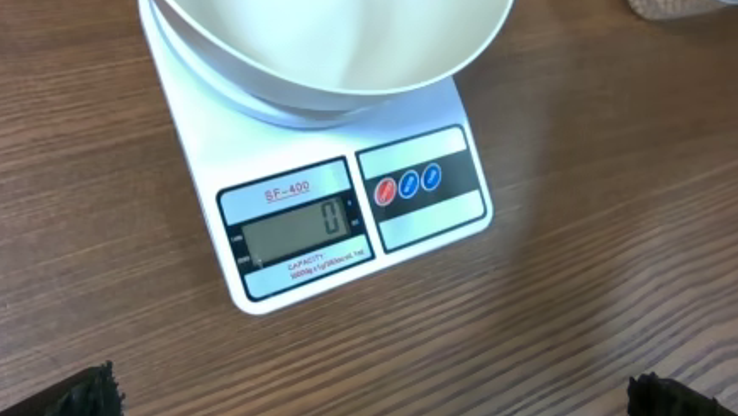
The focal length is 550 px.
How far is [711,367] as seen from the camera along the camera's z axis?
0.366 m

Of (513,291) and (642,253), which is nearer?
(513,291)

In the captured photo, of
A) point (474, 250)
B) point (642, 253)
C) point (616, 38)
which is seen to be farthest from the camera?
point (616, 38)

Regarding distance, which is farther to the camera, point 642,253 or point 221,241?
point 642,253

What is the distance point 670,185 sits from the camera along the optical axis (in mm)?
382

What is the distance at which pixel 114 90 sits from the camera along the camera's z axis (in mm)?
273

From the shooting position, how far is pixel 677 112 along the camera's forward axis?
397 mm

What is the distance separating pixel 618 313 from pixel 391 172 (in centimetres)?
18.1

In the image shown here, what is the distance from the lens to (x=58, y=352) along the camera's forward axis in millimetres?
245

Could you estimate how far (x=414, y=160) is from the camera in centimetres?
29.6

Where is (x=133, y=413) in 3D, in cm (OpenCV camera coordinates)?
(-10.6, 9.2, 25.0)

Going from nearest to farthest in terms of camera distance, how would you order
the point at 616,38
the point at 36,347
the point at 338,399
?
the point at 36,347
the point at 338,399
the point at 616,38

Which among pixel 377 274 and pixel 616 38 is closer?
pixel 377 274

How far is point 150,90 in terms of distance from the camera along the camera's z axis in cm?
27.8

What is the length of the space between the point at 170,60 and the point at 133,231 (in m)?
0.083

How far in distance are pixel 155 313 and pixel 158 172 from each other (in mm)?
68

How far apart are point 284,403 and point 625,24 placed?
34.8 centimetres

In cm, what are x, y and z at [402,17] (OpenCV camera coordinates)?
(1.8, -9.8, 28.3)

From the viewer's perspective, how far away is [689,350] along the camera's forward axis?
1.189 feet

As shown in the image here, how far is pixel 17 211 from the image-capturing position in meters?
0.250

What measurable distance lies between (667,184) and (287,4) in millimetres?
287

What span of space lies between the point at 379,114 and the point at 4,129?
176mm

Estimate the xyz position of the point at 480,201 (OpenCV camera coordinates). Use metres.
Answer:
(0.063, -0.004, 0.310)
